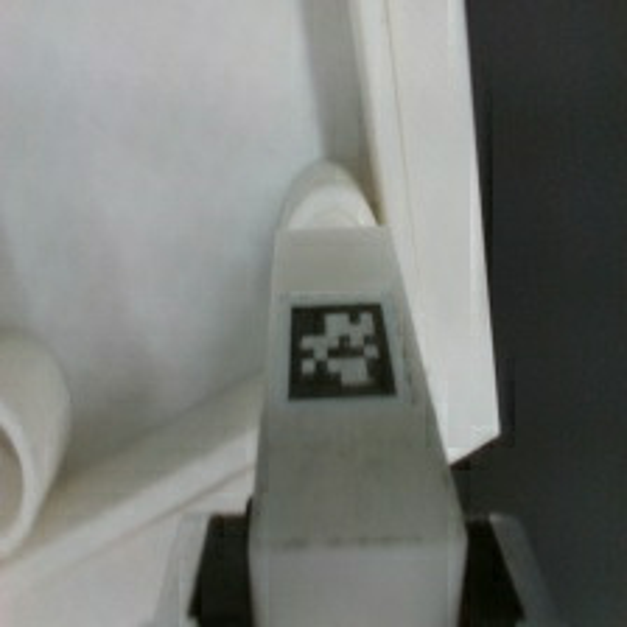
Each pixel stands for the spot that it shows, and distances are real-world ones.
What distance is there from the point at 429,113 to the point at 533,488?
11.0 cm

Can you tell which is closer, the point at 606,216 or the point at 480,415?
the point at 480,415

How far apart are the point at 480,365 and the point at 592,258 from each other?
2.42 inches

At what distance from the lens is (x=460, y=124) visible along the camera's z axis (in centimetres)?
12.7

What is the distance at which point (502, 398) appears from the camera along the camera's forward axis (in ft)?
0.575

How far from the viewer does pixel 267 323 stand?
0.530 ft

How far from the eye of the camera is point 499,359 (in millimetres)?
172

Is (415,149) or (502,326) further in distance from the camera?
(502,326)

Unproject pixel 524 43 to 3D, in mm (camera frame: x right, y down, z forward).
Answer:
(71, -51, 152)

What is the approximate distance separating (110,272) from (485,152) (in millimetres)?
134

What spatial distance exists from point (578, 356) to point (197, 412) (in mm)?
148

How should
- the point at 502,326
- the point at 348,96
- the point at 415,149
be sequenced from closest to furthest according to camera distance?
the point at 415,149
the point at 348,96
the point at 502,326

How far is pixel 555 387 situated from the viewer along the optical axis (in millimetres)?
176

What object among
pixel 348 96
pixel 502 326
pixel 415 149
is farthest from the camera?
pixel 502 326

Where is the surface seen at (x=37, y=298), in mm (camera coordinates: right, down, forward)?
(-98, -2, 155)

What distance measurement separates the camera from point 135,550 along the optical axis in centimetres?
14.6

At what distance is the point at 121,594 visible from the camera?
0.148 m

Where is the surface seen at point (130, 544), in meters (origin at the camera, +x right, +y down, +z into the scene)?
(-0.061, 0.043, 0.145)

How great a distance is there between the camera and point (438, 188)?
130mm

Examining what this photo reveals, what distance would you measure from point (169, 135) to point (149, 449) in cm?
6.3

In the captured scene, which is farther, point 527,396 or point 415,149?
point 527,396

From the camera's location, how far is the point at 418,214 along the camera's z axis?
13.1cm

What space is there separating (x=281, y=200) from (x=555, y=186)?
0.100 metres
